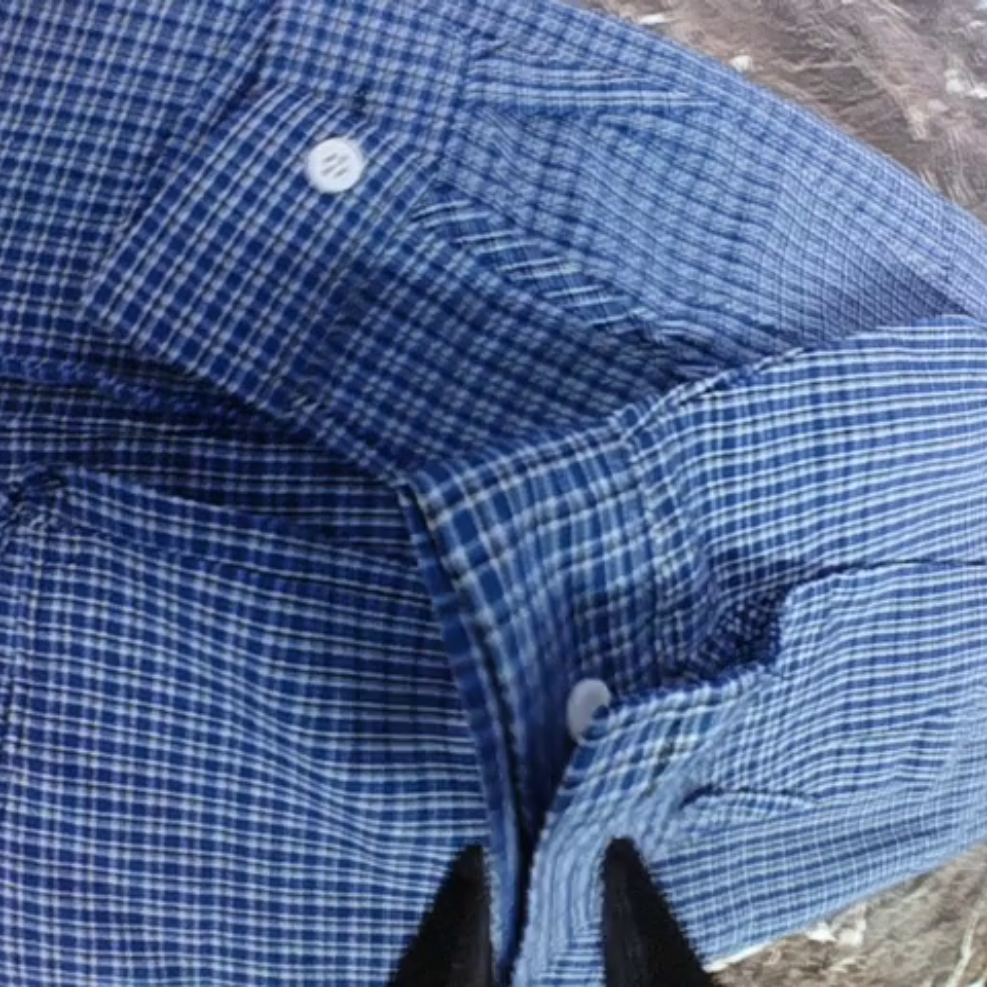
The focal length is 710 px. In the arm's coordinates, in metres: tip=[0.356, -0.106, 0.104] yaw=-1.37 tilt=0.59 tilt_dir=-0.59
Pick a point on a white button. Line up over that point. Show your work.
White button: at (336, 163)
Going straight down, the gripper lands at: (412, 724)
Gap right in the image ≈ -0.018 m
Gap up in the image ≈ 0.129 m
Image right, in the arm's axes = (cos(yaw), sin(yaw)) = (cos(-1.37), sin(-1.37)) = (0.199, -0.980)
Image up, in the arm's axes = (-sin(yaw), cos(yaw)) = (0.980, 0.199)
Move = gap right × image right + gap up × image up = -0.018 × (0.199, -0.980) + 0.129 × (0.980, 0.199) = (0.123, 0.043) m
New position = tip + move = (0.356, -0.106) + (0.123, 0.043) = (0.479, -0.063) m
Length of the move = √(0.123² + 0.043²) = 0.130 m
Already lined up (within 0.02 m)? 0.130 ≥ 0.02, so no
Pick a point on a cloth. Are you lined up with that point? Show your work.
Cloth: at (290, 482)
Going straight down, the gripper lands at: (412, 724)
Gap right in the image ≈ -0.025 m
Gap up in the image ≈ 0.057 m
Image right, in the arm's axes = (cos(yaw), sin(yaw)) = (cos(-1.37), sin(-1.37)) = (0.199, -0.980)
Image up, in the arm's axes = (-sin(yaw), cos(yaw)) = (0.980, 0.199)
Move = gap right × image right + gap up × image up = -0.025 × (0.199, -0.980) + 0.057 × (0.980, 0.199) = (0.051, 0.036) m
New position = tip + move = (0.356, -0.106) + (0.051, 0.036) = (0.407, -0.070) m
Length of the move = √(0.051² + 0.036²) = 0.062 m
Lined up (within 0.02 m)? 0.062 ≥ 0.02, so no
